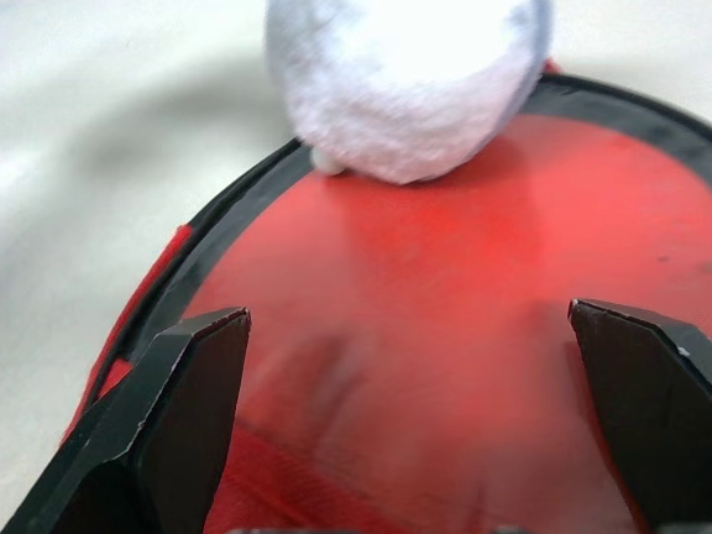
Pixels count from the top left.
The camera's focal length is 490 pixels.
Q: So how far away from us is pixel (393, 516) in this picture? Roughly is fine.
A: Approximately 9 cm
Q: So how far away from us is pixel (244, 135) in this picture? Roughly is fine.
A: Approximately 21 cm
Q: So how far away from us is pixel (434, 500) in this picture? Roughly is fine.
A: Approximately 9 cm
